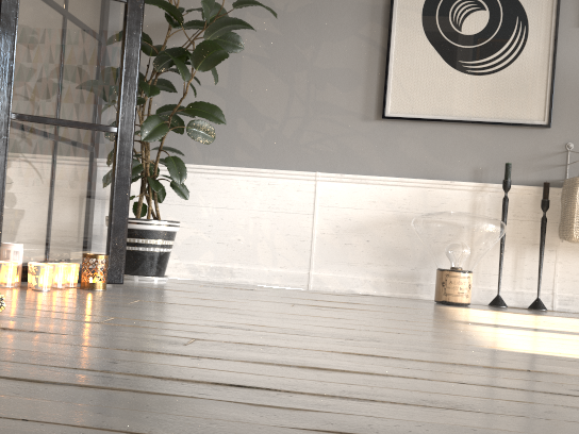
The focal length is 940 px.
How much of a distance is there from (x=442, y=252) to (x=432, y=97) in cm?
84

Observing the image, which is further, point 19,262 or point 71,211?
point 71,211

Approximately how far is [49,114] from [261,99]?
56.5 inches

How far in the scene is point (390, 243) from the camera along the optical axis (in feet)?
15.8

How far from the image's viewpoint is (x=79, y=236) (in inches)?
150

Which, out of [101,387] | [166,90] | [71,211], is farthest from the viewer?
[166,90]

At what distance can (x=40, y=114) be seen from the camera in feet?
12.1

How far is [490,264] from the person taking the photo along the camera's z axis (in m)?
4.77

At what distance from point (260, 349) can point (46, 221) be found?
1.70 m

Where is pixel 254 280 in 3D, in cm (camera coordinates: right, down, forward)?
(-18, 32, 484)

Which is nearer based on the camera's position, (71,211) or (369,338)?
(369,338)

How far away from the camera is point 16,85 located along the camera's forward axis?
11.9 ft

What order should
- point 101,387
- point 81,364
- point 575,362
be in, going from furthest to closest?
point 575,362 → point 81,364 → point 101,387

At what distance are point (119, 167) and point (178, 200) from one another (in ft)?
3.29

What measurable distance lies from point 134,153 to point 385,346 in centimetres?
264

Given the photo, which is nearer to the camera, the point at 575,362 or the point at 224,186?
the point at 575,362

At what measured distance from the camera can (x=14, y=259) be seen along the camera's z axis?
11.4 ft

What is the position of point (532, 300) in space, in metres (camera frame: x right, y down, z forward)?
(1.18, 0.41, 4.73)

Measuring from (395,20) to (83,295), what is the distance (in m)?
2.29

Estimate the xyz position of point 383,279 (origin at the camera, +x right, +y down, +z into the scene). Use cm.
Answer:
(47, 31, 480)

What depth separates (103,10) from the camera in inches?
151

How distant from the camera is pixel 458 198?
4782 mm

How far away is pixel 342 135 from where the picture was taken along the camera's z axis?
483 cm
